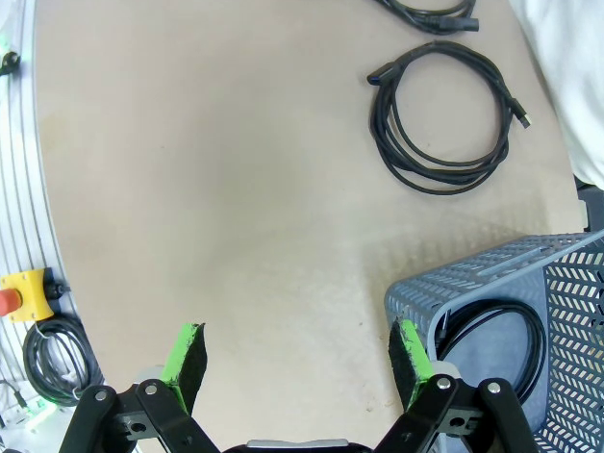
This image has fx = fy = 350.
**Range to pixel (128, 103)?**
It's about 30.4 centimetres away.

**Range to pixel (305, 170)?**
It's about 31.8 centimetres away.

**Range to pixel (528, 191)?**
It's about 33.6 centimetres away.

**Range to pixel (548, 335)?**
It's about 33.8 centimetres away.

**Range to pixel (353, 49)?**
It's about 32.0 centimetres away.

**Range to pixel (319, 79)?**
It's about 31.8 centimetres away.

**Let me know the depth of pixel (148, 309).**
The depth is 30.9 centimetres.

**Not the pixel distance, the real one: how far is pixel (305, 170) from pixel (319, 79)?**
Somewhere around 9.3 centimetres.

